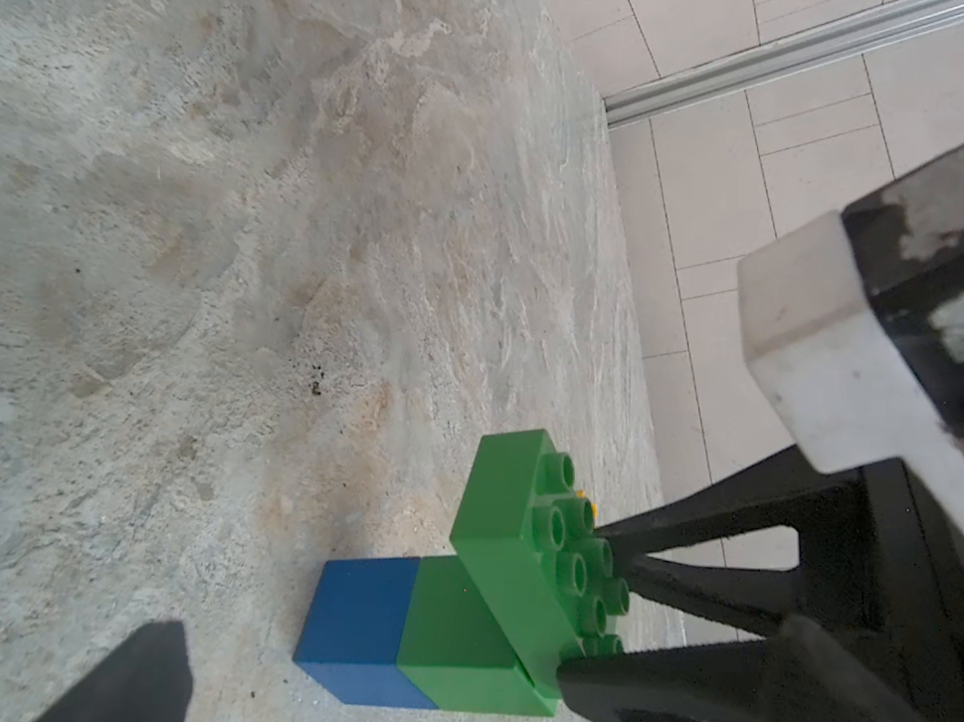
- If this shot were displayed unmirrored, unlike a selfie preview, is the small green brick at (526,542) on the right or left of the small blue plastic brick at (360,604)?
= right
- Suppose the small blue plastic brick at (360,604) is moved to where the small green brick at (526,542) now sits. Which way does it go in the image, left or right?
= right
